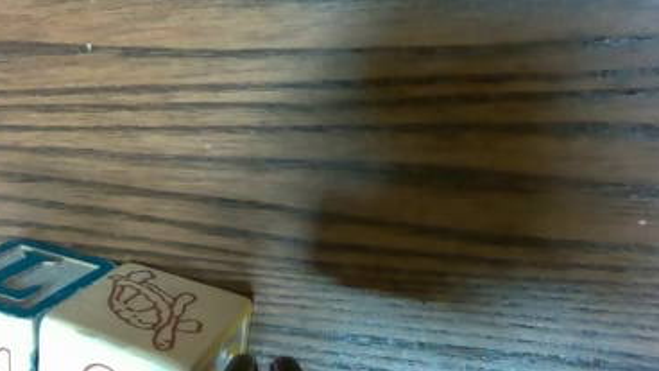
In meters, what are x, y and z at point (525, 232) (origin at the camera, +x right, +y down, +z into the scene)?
(0.033, 0.008, 0.105)

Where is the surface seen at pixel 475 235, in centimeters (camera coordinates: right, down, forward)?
(2.6, 0.9, 10.7)

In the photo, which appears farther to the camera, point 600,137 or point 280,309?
point 280,309

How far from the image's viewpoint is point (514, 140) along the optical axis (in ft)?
0.335

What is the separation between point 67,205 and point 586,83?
0.107m

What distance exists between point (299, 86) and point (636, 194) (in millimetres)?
59

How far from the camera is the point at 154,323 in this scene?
0.344 ft

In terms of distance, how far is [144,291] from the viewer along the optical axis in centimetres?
11.5

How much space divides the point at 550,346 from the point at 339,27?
0.224ft

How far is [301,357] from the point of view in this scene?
0.122 metres

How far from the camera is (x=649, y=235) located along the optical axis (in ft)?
0.332

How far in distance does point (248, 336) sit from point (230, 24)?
64 millimetres

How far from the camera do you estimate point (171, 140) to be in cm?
11.7

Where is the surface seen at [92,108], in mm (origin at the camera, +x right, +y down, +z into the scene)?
(-51, -17, 120)

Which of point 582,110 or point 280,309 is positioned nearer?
point 582,110

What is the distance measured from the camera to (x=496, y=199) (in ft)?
0.345

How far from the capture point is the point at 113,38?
115mm

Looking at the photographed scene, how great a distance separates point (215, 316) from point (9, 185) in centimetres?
6.2

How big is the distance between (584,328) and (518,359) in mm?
13

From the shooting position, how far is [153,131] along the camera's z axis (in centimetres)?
11.8
